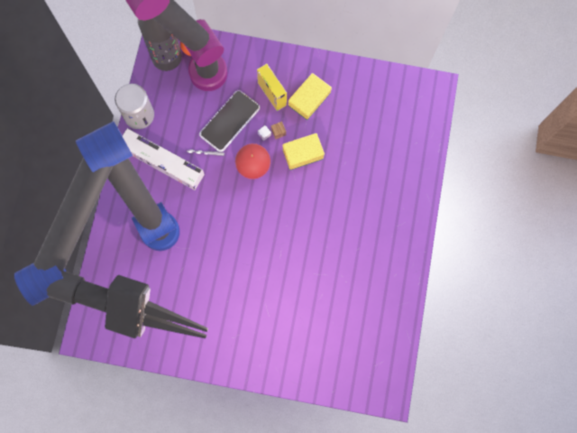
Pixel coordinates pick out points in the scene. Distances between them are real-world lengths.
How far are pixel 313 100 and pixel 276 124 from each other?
108mm

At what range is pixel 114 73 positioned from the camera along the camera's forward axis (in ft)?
8.858

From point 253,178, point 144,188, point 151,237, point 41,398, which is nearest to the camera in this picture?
point 144,188

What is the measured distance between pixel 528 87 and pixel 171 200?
63.19 inches

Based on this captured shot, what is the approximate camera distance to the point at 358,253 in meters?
1.697

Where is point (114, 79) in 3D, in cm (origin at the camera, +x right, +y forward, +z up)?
(-65.0, 269.4, 50.9)

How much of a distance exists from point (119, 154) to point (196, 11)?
132.2 centimetres

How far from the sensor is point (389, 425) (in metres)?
2.423

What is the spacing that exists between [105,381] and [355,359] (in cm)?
113.5

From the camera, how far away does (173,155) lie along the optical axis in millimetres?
1703

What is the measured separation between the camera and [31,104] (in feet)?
6.255

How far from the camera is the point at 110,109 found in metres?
2.667

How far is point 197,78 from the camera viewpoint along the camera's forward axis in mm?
1755

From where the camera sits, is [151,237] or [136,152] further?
[136,152]

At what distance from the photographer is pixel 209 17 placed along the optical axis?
247.8 cm

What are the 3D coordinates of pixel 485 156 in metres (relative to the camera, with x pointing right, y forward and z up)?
(0.721, 2.647, 0.219)

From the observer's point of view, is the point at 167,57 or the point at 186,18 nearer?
the point at 186,18

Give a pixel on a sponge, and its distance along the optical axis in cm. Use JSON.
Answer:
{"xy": [303, 152], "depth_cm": 171.0}

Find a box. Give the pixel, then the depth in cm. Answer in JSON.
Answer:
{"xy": [163, 160], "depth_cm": 170.0}
